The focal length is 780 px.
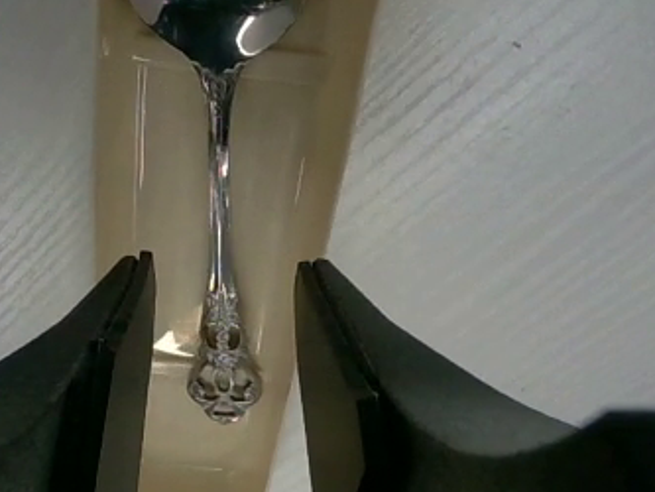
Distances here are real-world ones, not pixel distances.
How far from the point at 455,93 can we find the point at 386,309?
2.54 inches

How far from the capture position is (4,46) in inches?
5.96

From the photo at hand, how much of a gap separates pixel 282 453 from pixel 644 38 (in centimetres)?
15.7

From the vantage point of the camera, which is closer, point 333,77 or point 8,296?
point 333,77

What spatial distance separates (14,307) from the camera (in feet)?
0.66

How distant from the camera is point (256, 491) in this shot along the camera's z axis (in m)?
0.25

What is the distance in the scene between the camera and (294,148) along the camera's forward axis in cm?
17.0

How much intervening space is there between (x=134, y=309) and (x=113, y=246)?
0.08 meters

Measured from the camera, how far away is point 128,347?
10.8 cm

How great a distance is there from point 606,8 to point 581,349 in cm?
9.8

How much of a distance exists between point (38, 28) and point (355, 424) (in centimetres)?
11.0

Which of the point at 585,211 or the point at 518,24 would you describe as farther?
the point at 585,211

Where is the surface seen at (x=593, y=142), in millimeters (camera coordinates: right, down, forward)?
(57, -23, 173)

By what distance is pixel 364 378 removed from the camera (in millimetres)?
90

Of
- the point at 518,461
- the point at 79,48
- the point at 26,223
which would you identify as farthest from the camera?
the point at 26,223

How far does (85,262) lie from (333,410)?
0.11 meters

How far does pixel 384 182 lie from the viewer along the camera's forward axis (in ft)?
0.58

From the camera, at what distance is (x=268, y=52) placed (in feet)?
0.51

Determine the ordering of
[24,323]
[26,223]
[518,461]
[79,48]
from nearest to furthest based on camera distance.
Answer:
[518,461]
[79,48]
[26,223]
[24,323]

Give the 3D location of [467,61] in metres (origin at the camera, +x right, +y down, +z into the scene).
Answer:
(0.028, -0.038, 0.159)

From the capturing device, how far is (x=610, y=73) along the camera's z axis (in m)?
0.16

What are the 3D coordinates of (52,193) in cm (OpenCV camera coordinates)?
(-6.5, -1.2, 17.7)

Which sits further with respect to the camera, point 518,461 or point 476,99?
point 476,99
